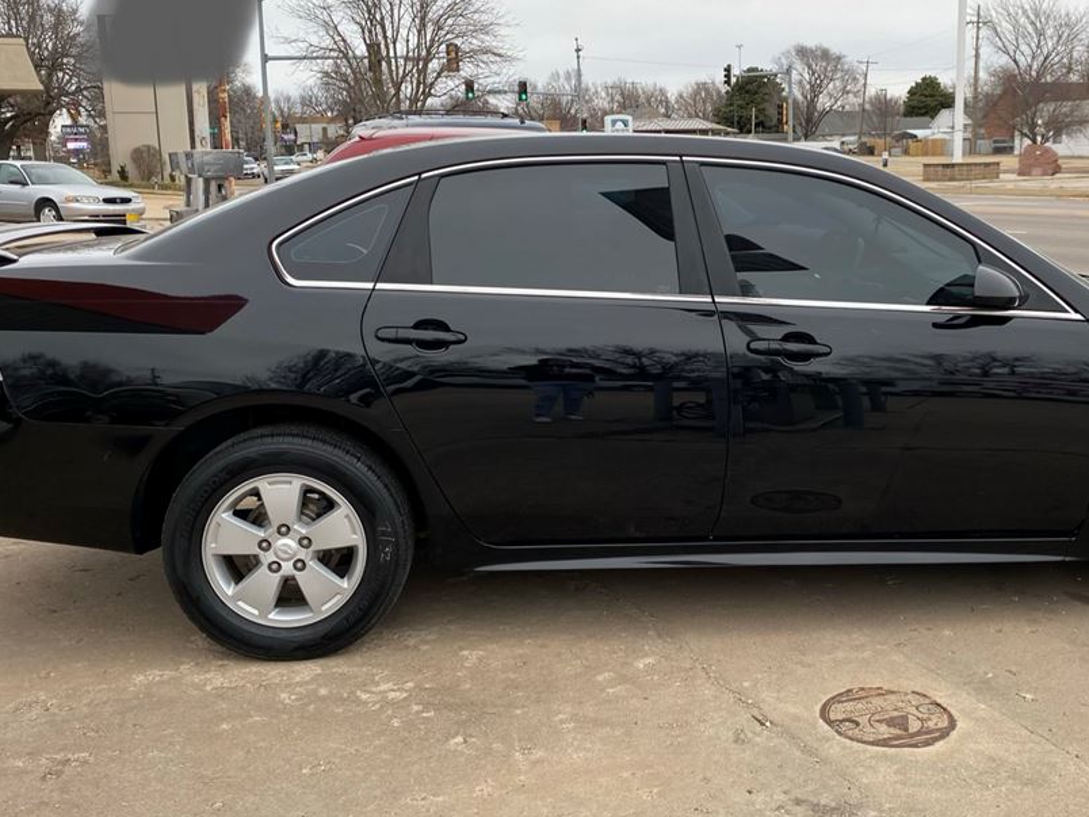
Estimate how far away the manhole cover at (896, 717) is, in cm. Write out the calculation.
Endpoints: (818, 710), (956, 727)
Actual size ~ 38.7 cm
Apparent size = sqrt((956 - 818)**2 + (727 - 710)**2) = 139 px
Focal length ~ 1230 px
Depth = focal length * actual size / apparent size = 1230 * 38.7 / 139 = 342.5 cm
